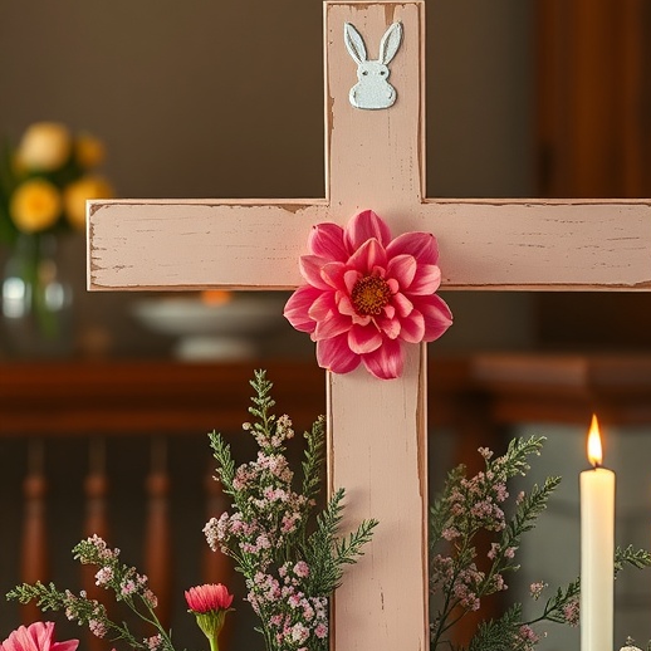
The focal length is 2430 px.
Sanity check: how long is the white bunny cutout really?

Around 0.05 metres.

Estimate the distance from the camera to the pink painted cross at pixel (366, 400).

Around 1.47 metres.

how far away is the white bunny cutout from the camera in this shot

Around 1.48 metres.

